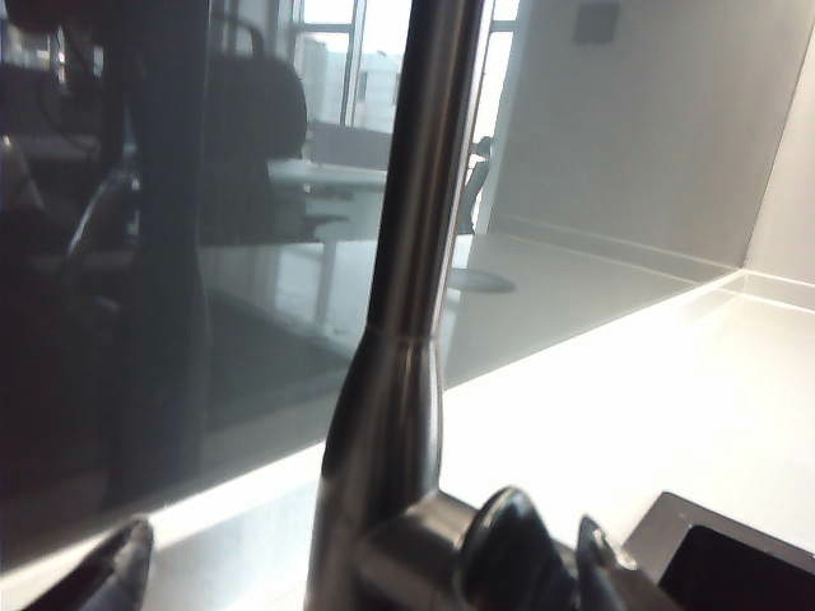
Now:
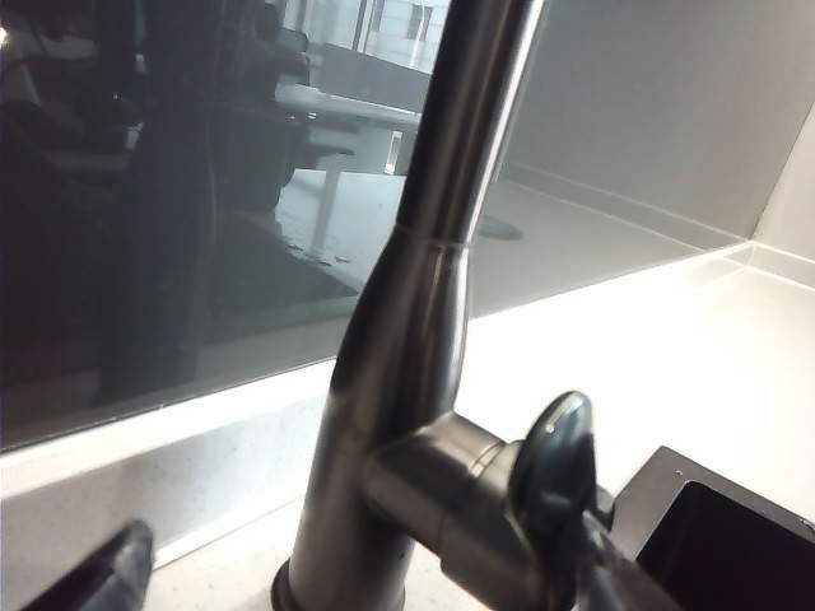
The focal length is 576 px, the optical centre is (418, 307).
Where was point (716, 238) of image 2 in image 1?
[707, 270]
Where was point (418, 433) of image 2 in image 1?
[406, 513]
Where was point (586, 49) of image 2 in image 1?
[546, 120]
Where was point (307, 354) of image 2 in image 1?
[304, 436]
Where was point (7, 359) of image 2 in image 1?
[21, 478]
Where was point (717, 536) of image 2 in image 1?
[726, 579]
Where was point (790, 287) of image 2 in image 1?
[788, 309]
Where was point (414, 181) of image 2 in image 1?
[379, 285]
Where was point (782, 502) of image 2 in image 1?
[790, 537]
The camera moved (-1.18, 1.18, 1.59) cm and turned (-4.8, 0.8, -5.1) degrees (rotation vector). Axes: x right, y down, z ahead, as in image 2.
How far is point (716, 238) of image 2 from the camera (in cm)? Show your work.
In image 1: (707, 270)
Lens distortion: small
With the camera's turn undone = (707, 270) rotated by (4.8, -0.8, 5.1) degrees = (703, 247)
Parallax in x = 703 − 716 = -13 px
Pixels from centre = 703 − 418 = 285 px
Depth = (focal length × move right − pixels from centre × move ahead) / parallax = (576 × (-1.18) − 285 × 1.59) / (-13) = (-679.68 − 453.15) / (-13) = -1132.83 / (-13) = 87.1 cm
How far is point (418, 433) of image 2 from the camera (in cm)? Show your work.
In image 1: (406, 513)
Lens distortion: small
With the camera's turn undone = (406, 513) rotated by (4.8, -0.8, 5.1) degrees = (383, 458)
Parallax in x = 383 − 418 = -35 px
Pixels from centre = 383 − 418 = -35 px
Depth = (focal length × move right − pixels from centre × move ahead) / parallax = (576 × (-1.18) − (-35) × 1.59) / (-35) = (-679.68 − (-55.65)) / (-35) = -624.03 / (-35) = 17.8 cm
